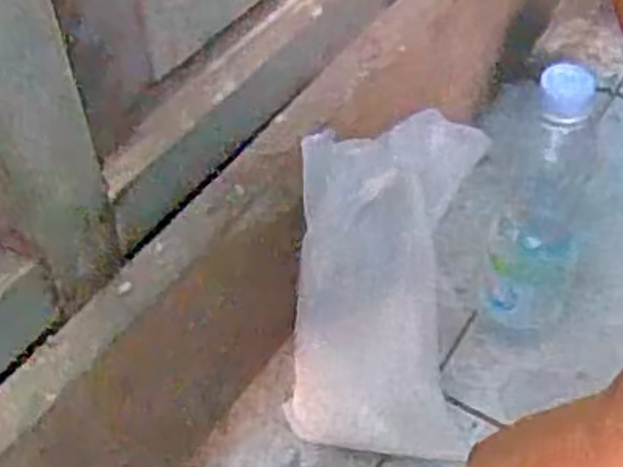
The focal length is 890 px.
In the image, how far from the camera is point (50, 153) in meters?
0.370

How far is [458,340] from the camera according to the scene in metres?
0.665

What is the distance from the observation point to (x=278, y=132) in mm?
491

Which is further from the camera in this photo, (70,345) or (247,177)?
(247,177)

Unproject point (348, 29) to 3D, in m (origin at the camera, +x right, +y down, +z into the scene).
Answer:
(0.023, -0.120, 0.530)

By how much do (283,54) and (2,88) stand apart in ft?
0.618

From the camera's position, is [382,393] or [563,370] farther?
[563,370]

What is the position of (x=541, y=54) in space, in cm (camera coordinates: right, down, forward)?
(23.8, -18.5, 91.1)

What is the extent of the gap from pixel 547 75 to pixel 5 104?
30.5 centimetres

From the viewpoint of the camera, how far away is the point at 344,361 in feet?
1.820

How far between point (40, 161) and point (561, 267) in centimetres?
48.2

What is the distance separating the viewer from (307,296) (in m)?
0.527

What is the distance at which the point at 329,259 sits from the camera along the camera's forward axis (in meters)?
0.515

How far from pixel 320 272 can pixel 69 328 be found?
0.526 feet

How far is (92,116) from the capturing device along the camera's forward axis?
0.383 meters

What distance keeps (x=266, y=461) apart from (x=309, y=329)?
0.117 metres

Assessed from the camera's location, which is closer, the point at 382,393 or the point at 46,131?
the point at 46,131

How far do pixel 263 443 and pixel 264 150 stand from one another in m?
0.228

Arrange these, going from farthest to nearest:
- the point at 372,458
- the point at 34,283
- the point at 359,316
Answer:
the point at 372,458, the point at 359,316, the point at 34,283

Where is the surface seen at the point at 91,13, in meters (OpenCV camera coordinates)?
(-0.085, -0.086, 0.360)

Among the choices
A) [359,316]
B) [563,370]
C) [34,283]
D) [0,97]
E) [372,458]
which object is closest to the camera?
[0,97]

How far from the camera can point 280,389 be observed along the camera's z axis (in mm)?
631

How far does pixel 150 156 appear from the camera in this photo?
418mm
